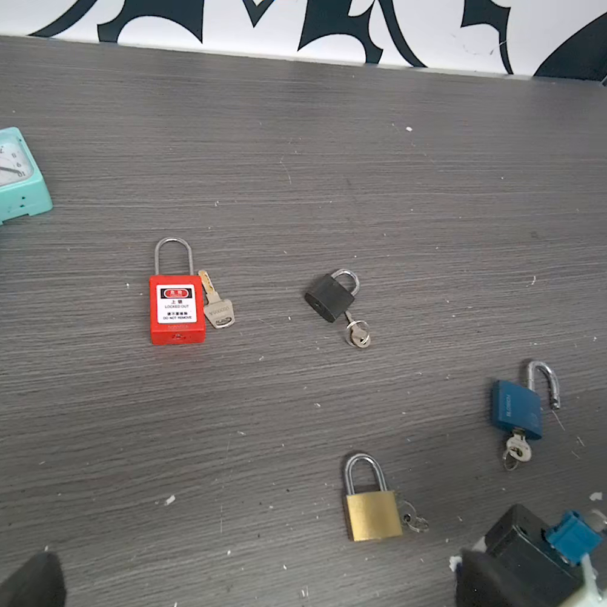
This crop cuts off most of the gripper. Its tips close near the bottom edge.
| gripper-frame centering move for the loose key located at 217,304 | Left by 0.026 meters / down by 0.029 meters. |
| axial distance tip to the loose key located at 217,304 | 0.243 meters. |
